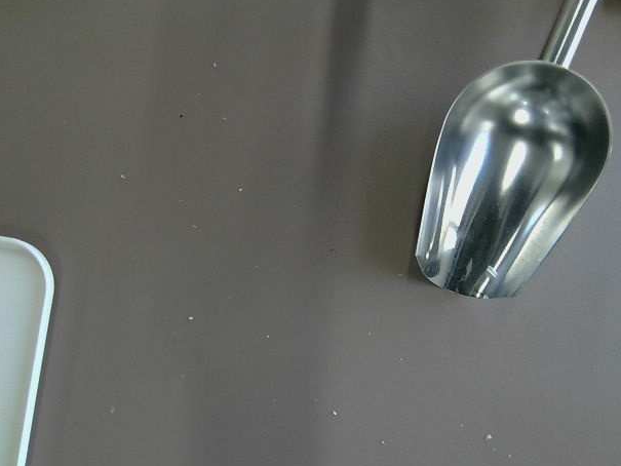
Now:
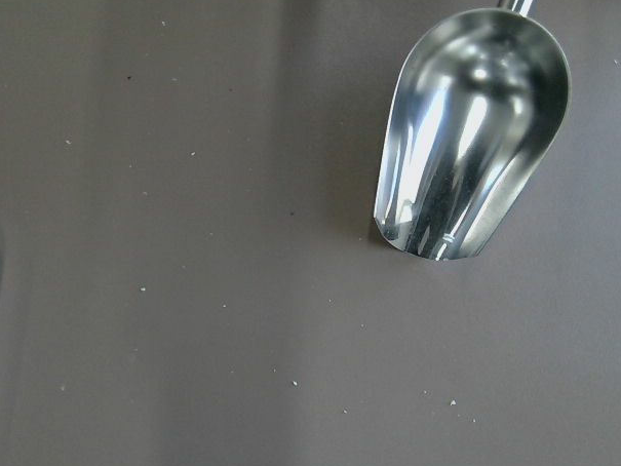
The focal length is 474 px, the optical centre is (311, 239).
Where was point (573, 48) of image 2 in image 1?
[611, 93]
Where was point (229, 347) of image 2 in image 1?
[272, 376]
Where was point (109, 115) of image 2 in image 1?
[162, 151]
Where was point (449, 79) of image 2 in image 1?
[491, 123]
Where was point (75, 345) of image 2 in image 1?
[125, 370]
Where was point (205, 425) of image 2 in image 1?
[247, 451]
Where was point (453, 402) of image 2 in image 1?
[489, 436]
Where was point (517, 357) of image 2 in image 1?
[554, 394]
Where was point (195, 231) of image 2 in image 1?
[241, 263]
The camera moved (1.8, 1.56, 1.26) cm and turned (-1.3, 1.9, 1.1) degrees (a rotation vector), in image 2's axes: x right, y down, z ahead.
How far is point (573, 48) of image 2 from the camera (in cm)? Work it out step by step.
Match in image 1: (611, 93)
Lens distortion: small
Without the rotation = (611, 93) rotated by (1.3, -1.9, -1.1) degrees = (589, 79)
Disparity in y = 79 − 48 = 31 px
Pixels from centre = 79 − 239 = -160 px
Depth = (focal length × move down − pixels from centre × move ahead) ÷ disparity = (474 × 1.56 − (-160) × 1.26) ÷ 31 = (739.44 − (-201.6)) ÷ 31 = 941.04 ÷ 31 = 30.4 cm
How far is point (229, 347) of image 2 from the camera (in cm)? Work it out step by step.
Match in image 1: (272, 376)
Lens distortion: small
Without the rotation = (272, 376) rotated by (1.3, -1.9, -1.1) degrees = (259, 366)
Disparity in x = 259 − 229 = 30 px
Pixels from centre = 259 − 311 = -52 px
Depth = (focal length × move right − pixels from centre × move ahead) ÷ disparity = (474 × 1.8 − (-52) × 1.26) ÷ 30 = (853.2 − (-65.52)) ÷ 30 = 918.72 ÷ 30 = 30.6 cm
